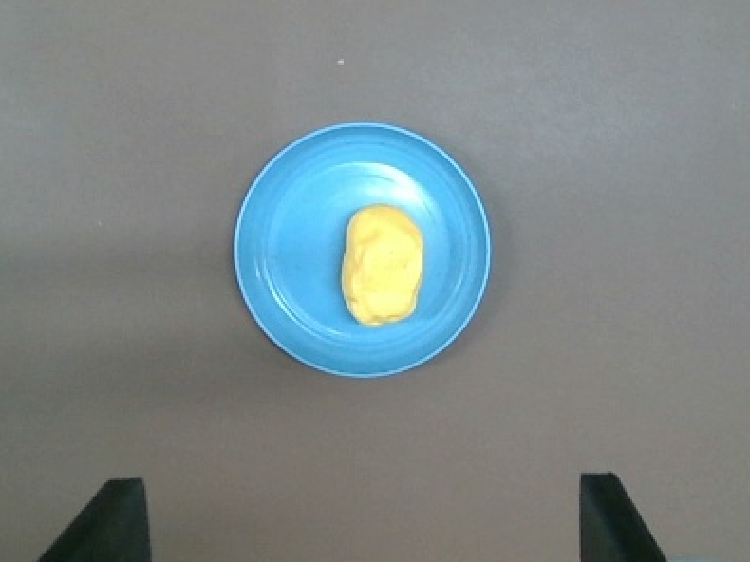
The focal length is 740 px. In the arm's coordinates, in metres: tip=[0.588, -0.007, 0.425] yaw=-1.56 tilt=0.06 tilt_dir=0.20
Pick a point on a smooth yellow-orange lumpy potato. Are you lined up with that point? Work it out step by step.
Smooth yellow-orange lumpy potato: at (384, 245)
Going straight down, the gripper lands at: (399, 272)
Error right in the picture ≈ -0.011 m
Error up in the picture ≈ 0.019 m
Picture right, in the arm's axes = (cos(yaw), sin(yaw)) = (cos(-1.56), sin(-1.56)) = (0.011, -1.000)
Picture up, in the arm's axes = (-sin(yaw), cos(yaw)) = (1.000, 0.011)
Move = error right * picture right + error up * picture up = -0.011 * (0.011, -1.000) + 0.019 * (1.000, 0.011) = (0.019, 0.011) m
New position = tip + move = (0.588, -0.007) + (0.019, 0.011) = (0.607, 0.004) m
Length of the move = sqrt(0.019^2 + 0.011^2) = 0.022 m
Lined up (within 0.02 m)? 0.022 >= 0.02, so no
